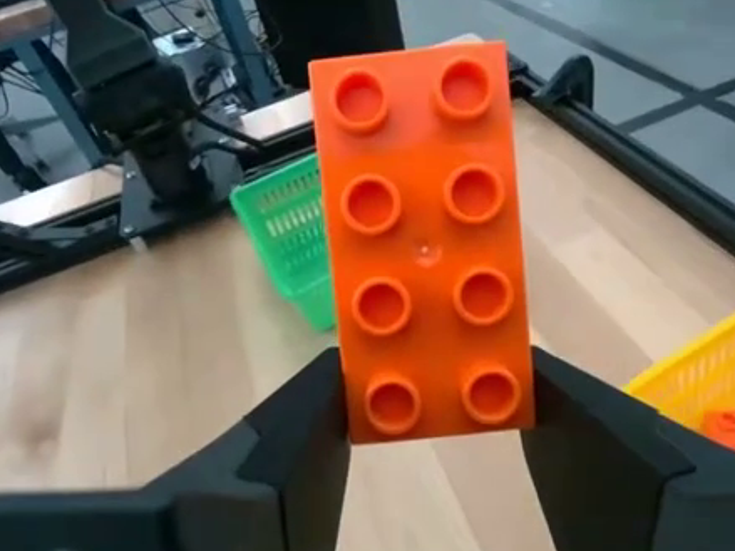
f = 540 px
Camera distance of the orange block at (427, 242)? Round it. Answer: 4 inches
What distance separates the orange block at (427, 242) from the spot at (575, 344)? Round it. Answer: 11 inches
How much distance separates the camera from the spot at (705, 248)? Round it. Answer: 14 inches
